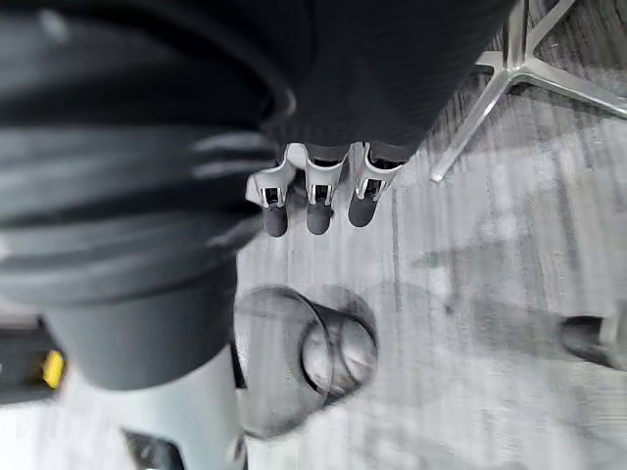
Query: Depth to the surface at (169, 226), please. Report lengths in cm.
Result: Around 5.4 centimetres
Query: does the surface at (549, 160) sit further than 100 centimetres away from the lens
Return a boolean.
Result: False
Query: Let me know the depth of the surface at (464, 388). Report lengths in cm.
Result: Around 51.3 centimetres
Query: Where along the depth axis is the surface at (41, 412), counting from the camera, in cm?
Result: Around 125.3 centimetres
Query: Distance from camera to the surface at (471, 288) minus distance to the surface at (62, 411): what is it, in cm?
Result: Around -64.3 centimetres
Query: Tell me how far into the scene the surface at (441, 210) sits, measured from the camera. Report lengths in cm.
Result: Around 59.7 centimetres
